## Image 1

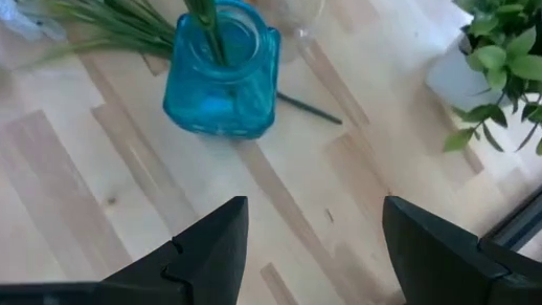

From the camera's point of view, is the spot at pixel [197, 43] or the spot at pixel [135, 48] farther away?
The spot at pixel [135, 48]
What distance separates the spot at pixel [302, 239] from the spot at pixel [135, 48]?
Approximately 21.6 cm
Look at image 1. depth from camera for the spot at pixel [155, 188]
Approximately 28.0 cm
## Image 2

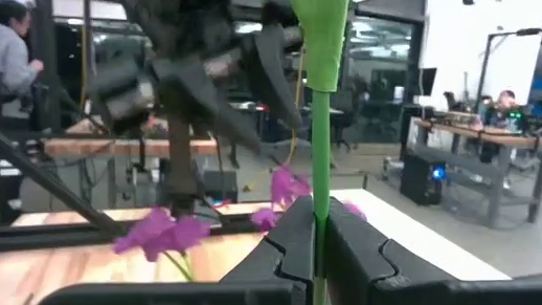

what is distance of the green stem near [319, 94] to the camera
Approximately 9.1 cm
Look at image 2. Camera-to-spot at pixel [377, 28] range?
Approximately 534.1 cm
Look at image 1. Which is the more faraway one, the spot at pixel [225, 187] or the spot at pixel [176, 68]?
The spot at pixel [225, 187]
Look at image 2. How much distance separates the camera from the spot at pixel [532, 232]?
Approximately 290.1 cm
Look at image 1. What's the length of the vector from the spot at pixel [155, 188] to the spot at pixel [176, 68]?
Approximately 11.5 cm
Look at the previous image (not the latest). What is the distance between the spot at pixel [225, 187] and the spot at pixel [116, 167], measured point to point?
Approximately 8.8 cm
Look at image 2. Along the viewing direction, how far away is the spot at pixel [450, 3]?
Approximately 513.1 cm
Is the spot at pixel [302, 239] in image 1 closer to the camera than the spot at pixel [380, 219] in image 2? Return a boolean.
True
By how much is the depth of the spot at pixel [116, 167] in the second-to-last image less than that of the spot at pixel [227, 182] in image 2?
202.9 cm
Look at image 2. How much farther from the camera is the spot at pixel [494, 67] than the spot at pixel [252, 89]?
Approximately 334.8 cm
